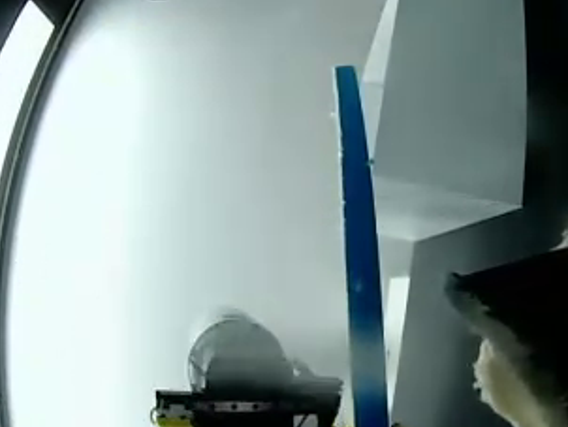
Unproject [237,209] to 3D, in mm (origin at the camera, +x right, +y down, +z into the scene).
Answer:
(-187, -19, 1610)

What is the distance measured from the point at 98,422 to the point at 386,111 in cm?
183.5

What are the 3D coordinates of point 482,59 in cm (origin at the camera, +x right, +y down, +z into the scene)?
(17.9, -15.9, 33.2)

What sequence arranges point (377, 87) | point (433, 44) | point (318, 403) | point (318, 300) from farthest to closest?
point (318, 300) → point (377, 87) → point (433, 44) → point (318, 403)

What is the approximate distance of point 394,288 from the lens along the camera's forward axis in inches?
56.48

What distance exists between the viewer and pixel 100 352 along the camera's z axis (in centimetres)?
157.4

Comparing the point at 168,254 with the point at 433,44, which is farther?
the point at 168,254

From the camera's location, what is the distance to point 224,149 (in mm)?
1655

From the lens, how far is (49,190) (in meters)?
1.74

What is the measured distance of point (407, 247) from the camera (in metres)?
1.53

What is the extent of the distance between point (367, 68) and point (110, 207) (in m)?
1.39

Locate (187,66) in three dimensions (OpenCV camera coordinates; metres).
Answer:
(-0.477, -0.691, 1.748)

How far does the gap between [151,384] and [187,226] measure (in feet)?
2.23

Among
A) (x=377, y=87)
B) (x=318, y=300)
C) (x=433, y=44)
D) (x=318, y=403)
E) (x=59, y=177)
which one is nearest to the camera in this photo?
(x=318, y=403)

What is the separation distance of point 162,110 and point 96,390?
1.27 meters

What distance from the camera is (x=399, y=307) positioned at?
51.30 inches

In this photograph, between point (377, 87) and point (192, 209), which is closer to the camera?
point (377, 87)

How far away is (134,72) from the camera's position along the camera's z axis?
5.874 ft

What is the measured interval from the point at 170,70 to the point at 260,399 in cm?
178.9

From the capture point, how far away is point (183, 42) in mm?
1778

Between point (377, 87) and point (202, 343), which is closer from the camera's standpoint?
point (202, 343)

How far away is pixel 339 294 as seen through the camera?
1529 mm

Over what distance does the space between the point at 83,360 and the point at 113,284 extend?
38.5 cm
